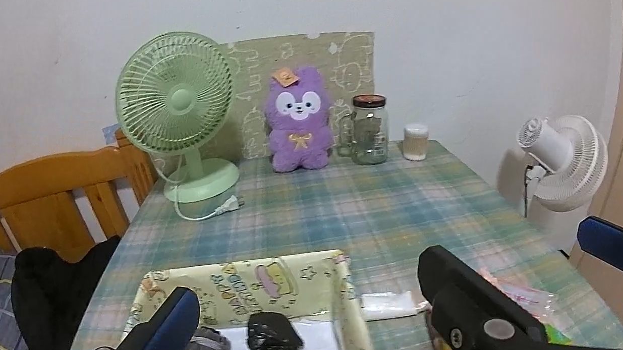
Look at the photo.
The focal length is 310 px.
[request] What horizontal direction, left or right, takes the purple plush toy to the green fan in this picture?
[reply] left
[request] Does the purple plush toy span less than 6 centimetres in width? Yes or no?
[reply] No
[request] in the photo, does the purple plush toy have to go down or up to get to the box seen at x=298, y=284?
[reply] down
[request] in the picture, is the box seen at x=298, y=284 down or up relative to the green fan?
[reply] down
[request] To put the green fan where the box seen at x=298, y=284 is, should it go right or left in the photo?
[reply] right
[request] Seen from the camera, does the green fan have to move closer or farther to get over to the box seen at x=298, y=284?
[reply] closer
[request] Does moving the purple plush toy to where the box seen at x=298, y=284 is mean moving it farther from the camera or closer to the camera?
[reply] closer
